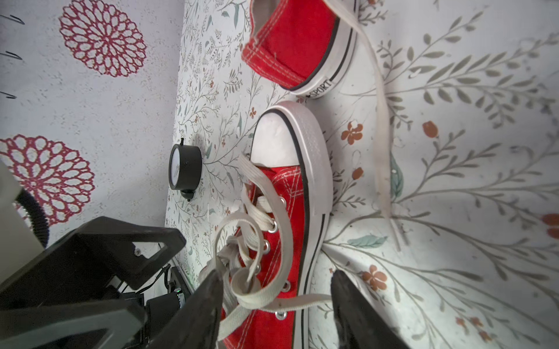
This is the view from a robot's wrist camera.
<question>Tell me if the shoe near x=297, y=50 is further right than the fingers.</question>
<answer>yes</answer>
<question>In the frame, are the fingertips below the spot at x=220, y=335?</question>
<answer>no</answer>
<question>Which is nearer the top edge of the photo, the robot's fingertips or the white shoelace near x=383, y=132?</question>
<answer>the white shoelace near x=383, y=132</answer>
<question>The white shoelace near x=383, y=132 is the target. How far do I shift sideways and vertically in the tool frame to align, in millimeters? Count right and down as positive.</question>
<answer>[+71, -50]</answer>
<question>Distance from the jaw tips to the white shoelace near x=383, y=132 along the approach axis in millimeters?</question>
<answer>67</answer>
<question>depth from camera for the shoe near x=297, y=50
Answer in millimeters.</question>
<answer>133</answer>
